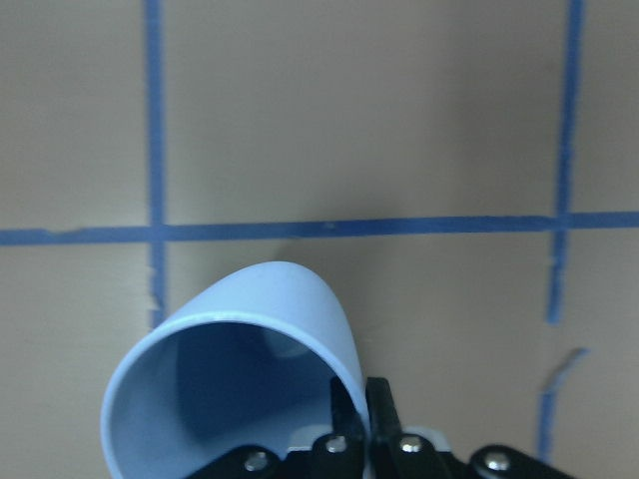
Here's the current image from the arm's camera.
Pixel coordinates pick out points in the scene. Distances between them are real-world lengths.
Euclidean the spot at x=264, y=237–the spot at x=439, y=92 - 133mm.
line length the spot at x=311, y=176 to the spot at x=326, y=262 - 53mm.
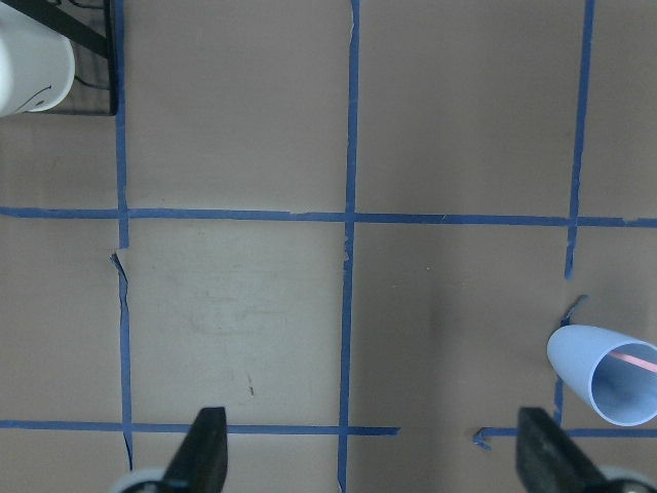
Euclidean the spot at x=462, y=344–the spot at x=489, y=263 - 94mm.
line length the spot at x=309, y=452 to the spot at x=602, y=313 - 361mm.
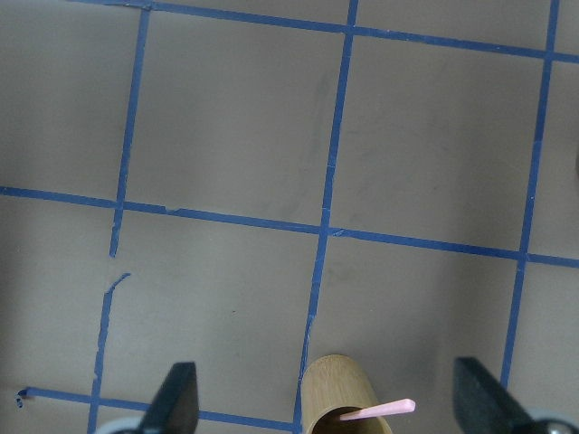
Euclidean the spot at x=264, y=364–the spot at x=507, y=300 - 298mm.
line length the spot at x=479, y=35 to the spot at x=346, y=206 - 254mm.
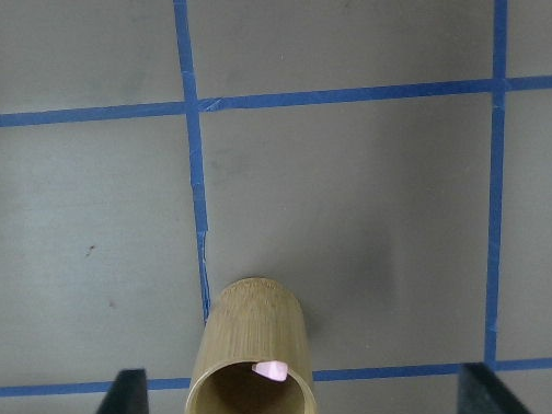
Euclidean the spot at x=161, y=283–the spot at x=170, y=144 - 118mm.
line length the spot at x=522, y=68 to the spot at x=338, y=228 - 185mm.
